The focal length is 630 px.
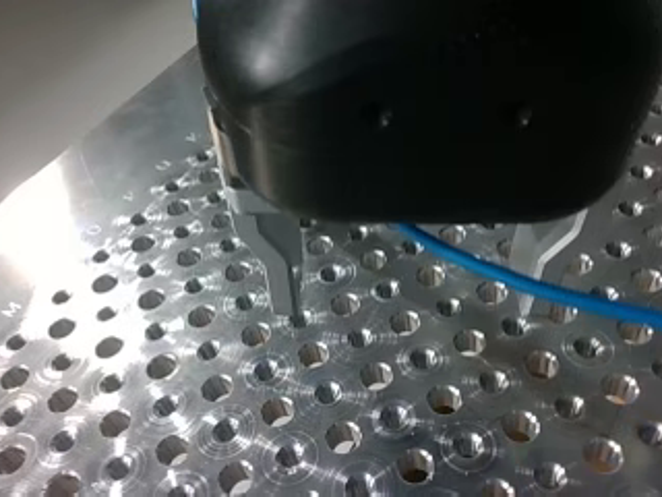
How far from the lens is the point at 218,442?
0.545 feet

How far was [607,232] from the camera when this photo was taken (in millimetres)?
197

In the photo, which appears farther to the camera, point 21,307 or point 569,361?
point 21,307

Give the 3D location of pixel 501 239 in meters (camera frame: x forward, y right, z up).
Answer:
(0.202, 0.055, 0.003)

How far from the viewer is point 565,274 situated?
0.617 feet

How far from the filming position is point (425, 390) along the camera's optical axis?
0.549 feet

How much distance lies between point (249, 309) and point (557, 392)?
0.309ft

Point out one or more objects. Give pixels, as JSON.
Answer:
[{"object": "blue cable", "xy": [603, 307]}]

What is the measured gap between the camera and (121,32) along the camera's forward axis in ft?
1.246

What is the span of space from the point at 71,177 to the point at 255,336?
0.401 ft

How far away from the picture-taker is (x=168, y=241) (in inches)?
8.90

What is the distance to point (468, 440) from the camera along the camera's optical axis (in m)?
0.156

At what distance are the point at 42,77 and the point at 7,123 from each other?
0.147 feet

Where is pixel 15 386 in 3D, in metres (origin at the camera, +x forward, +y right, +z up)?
(0.190, -0.093, -0.041)

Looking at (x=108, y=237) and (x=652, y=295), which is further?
(x=108, y=237)

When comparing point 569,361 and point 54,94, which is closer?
point 569,361

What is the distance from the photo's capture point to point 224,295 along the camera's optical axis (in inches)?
8.03

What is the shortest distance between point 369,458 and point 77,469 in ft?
0.252
